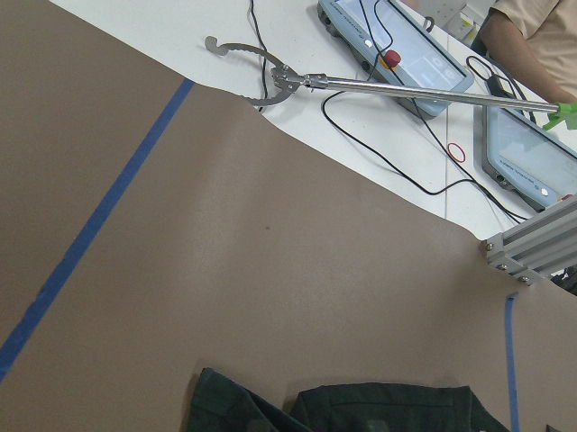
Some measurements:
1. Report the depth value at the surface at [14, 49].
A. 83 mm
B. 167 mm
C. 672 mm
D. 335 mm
D. 335 mm
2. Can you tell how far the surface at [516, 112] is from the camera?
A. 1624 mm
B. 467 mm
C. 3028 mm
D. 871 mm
D. 871 mm
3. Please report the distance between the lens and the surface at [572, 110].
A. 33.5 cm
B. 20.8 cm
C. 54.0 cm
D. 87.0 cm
D. 87.0 cm
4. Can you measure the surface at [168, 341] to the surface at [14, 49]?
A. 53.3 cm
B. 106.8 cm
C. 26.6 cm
C. 26.6 cm
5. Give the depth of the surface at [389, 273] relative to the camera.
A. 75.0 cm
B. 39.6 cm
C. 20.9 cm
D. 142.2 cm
B. 39.6 cm
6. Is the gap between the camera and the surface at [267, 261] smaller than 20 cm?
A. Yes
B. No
B. No
